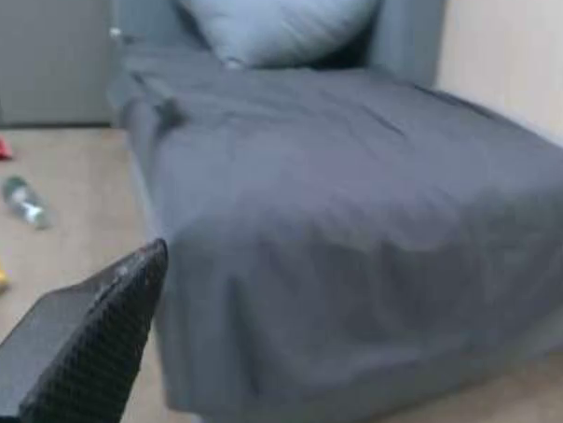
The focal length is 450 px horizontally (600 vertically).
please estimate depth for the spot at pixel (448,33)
around 115 centimeters

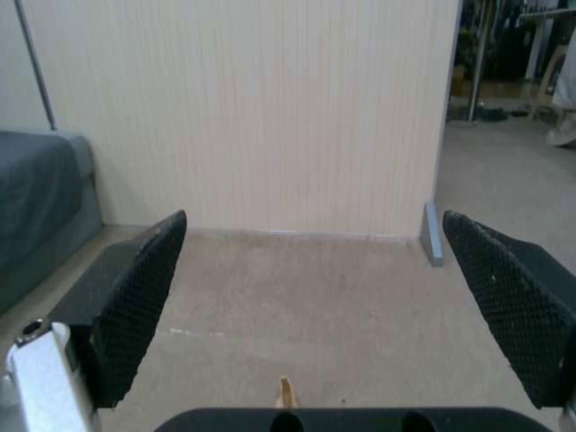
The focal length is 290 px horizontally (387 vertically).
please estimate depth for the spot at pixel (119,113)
around 101 centimeters

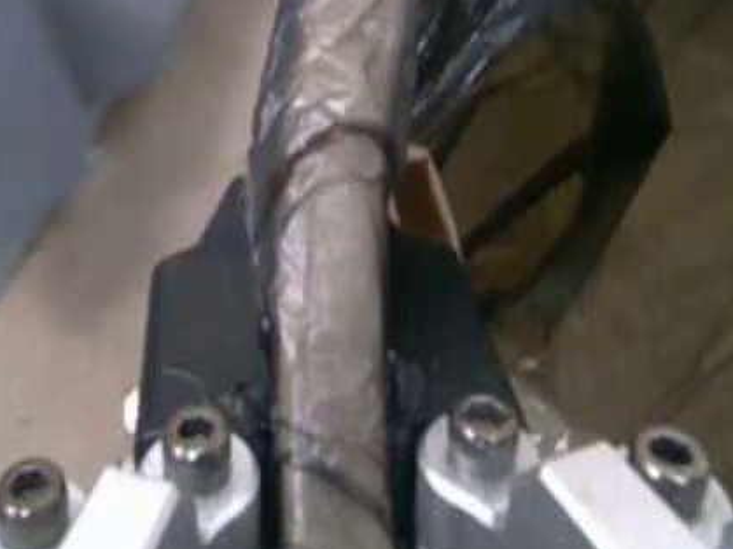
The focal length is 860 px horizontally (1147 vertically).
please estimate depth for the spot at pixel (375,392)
around 11 centimeters

